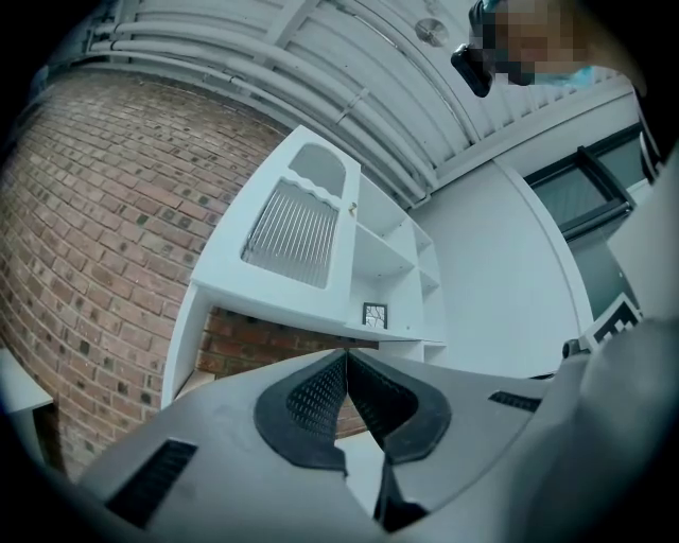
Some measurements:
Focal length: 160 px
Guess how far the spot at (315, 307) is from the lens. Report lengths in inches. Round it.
12 in
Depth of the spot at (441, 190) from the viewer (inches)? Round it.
55 in
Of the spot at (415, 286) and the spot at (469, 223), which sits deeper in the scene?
the spot at (469, 223)
